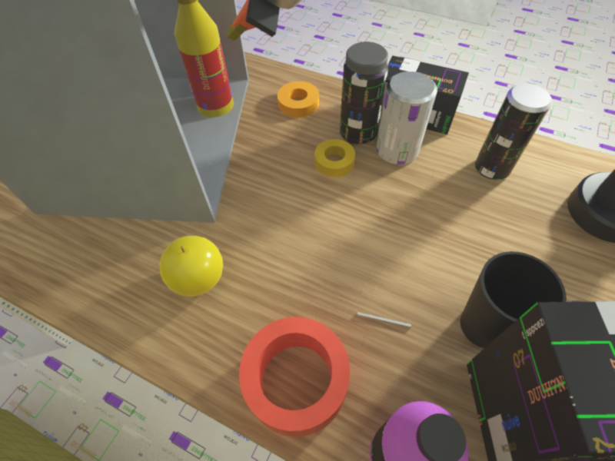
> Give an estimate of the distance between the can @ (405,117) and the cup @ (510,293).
0.256 m
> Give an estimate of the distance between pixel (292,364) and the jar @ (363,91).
0.368 m
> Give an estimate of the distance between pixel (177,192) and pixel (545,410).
0.442 m
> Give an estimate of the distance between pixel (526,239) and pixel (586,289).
0.090 m
